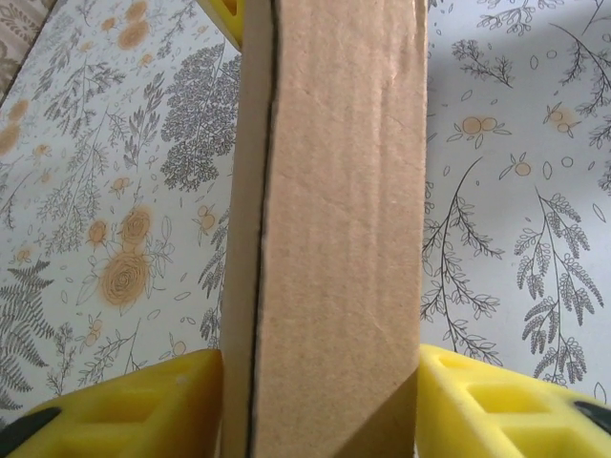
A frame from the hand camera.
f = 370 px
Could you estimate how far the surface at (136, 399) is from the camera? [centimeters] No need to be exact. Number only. 7
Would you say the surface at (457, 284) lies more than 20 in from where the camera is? No.
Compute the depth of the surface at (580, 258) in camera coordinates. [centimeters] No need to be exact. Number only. 19
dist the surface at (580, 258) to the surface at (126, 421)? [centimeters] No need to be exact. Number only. 21
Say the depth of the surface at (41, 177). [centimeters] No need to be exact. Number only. 36
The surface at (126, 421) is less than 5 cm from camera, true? No.
